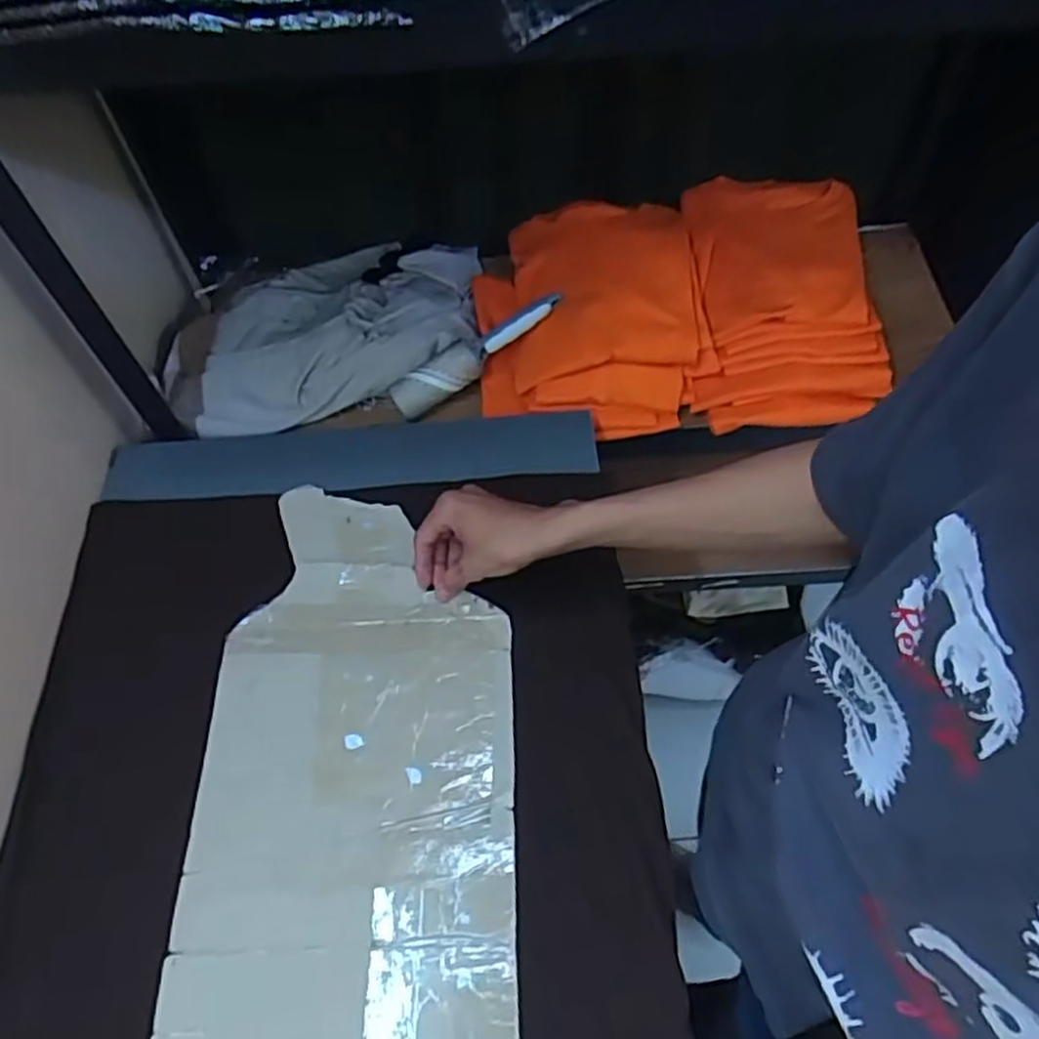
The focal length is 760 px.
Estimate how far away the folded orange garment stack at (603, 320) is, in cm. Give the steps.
Opposite edges: (599, 203), (599, 439)
Real size ~ 27.4 cm
Size in pixels = 439 - 203 = 236 px
Distance from the camera = focal length * real size / size in pixels = 760 * 27.4 / 236 = 88.2 cm
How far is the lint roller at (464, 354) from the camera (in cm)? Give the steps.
Opposite edges: (396, 407), (560, 297)
Real size ~ 22.2 cm
Size in pixels = sqrt((560 - 396)**2 + (407 - 297)**2) = 197 px
Distance from the camera = focal length * real size / size in pixels = 760 * 22.2 / 197 = 85.6 cm
